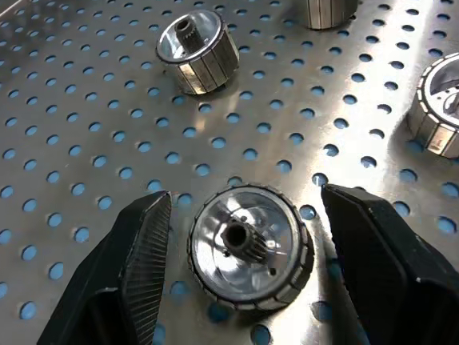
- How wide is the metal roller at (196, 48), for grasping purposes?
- That'd be about 3.3 cm.
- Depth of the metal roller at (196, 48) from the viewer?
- That's 15.0 cm.
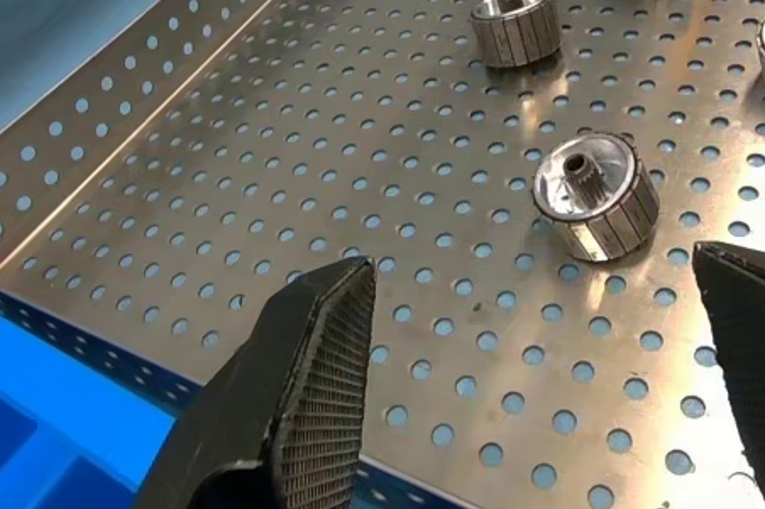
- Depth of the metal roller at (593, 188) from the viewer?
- That's 23.0 cm.
